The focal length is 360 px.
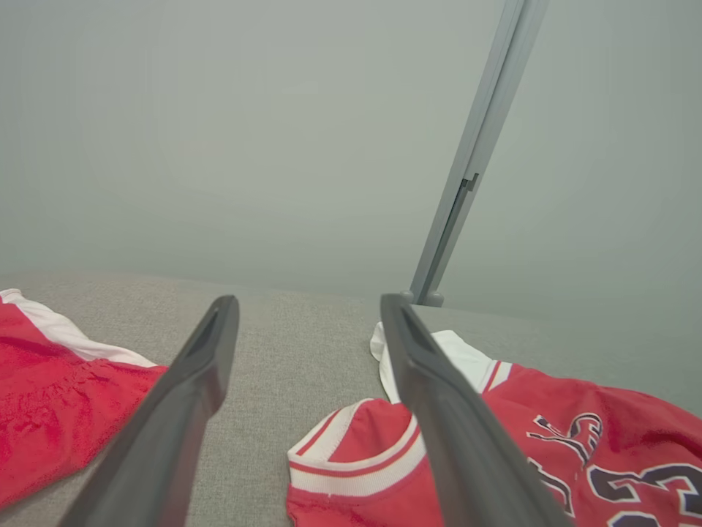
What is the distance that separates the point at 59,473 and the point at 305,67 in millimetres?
589

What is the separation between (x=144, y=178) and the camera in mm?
606

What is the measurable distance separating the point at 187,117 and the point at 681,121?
89.8cm

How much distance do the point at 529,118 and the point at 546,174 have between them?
11.6 cm

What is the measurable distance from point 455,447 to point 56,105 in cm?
74.0

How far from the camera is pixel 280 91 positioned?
0.581 meters

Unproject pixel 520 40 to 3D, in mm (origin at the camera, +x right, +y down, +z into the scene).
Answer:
(276, -366, 616)

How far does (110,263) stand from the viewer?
660 mm

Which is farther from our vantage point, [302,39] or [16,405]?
[302,39]

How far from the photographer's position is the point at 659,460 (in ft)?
0.865

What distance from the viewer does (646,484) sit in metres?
0.241

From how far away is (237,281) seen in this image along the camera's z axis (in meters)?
0.717

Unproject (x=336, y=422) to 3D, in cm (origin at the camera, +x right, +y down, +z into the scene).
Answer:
(-1.0, 11.0, 24.4)

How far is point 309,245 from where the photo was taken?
709 millimetres

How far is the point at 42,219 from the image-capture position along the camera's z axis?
0.606 meters

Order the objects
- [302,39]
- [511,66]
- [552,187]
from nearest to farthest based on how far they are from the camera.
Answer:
[302,39] → [511,66] → [552,187]

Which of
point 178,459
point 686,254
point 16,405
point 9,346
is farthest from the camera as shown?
point 686,254

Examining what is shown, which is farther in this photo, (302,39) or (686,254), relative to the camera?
(686,254)

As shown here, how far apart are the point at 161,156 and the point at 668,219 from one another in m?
1.023

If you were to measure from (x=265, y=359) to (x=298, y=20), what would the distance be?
0.507 m

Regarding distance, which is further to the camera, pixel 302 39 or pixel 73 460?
pixel 302 39

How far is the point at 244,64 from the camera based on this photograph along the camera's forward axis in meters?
0.555

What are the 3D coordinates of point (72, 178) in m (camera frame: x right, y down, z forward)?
(-0.488, -0.150, 0.585)
